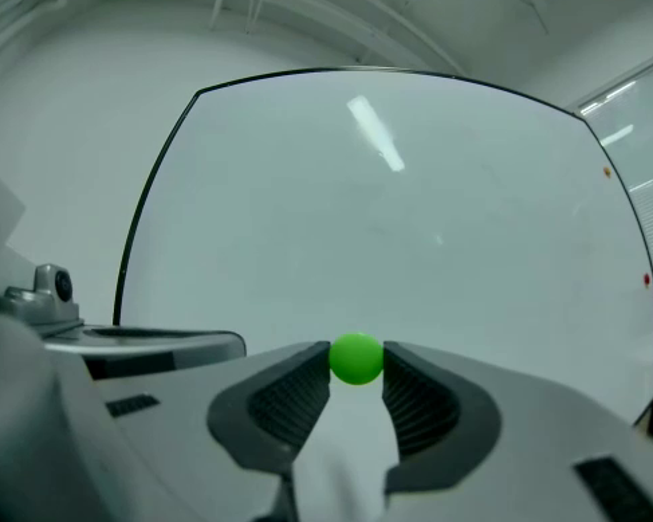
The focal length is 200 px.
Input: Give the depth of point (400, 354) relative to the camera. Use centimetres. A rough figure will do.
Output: 9 cm.
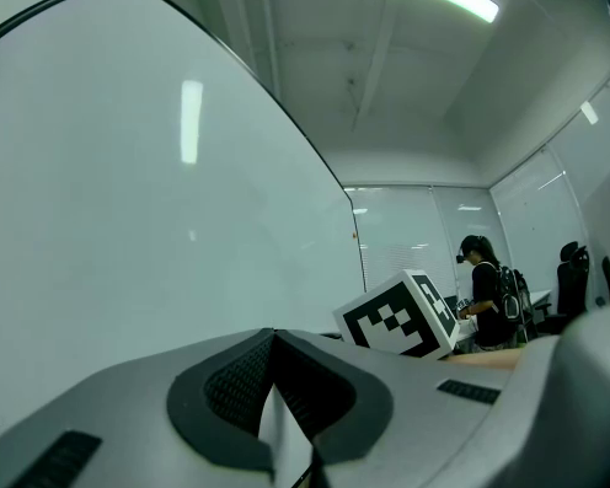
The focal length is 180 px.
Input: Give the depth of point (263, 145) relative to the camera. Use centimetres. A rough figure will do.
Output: 32 cm.
